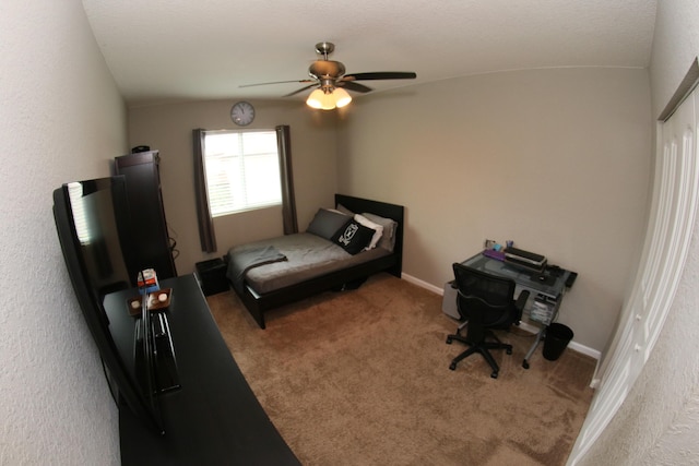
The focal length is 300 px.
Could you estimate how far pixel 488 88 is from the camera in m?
2.96

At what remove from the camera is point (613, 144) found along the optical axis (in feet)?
7.71

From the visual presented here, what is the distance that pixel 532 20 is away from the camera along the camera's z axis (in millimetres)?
1506

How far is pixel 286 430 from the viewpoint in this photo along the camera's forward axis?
2.10 meters

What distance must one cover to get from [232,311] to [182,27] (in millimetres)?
2908

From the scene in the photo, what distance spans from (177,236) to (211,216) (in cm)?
49

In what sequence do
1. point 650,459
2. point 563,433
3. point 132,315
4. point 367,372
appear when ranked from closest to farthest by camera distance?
point 650,459, point 132,315, point 563,433, point 367,372

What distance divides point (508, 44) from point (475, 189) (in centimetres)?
156

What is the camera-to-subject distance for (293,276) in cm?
337

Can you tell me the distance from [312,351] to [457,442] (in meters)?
1.39

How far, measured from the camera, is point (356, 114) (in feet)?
14.7

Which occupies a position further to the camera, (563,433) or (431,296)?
(431,296)

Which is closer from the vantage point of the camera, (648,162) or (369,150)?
(648,162)

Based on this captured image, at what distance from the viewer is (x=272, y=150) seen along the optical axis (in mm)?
4543

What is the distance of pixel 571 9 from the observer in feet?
4.48

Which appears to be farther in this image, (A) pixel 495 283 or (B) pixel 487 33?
(A) pixel 495 283

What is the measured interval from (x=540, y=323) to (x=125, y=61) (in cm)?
400

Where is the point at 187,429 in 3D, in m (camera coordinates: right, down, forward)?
(-0.61, 0.74, 1.13)

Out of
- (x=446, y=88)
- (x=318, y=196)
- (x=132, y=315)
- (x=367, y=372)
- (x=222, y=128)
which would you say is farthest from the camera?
(x=318, y=196)

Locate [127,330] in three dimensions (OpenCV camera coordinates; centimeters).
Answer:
(-110, 48, 149)

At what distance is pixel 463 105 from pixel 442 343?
2457mm

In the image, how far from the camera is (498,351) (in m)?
2.82

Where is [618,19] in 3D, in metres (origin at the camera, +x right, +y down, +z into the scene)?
(1.26, -1.01, 1.41)
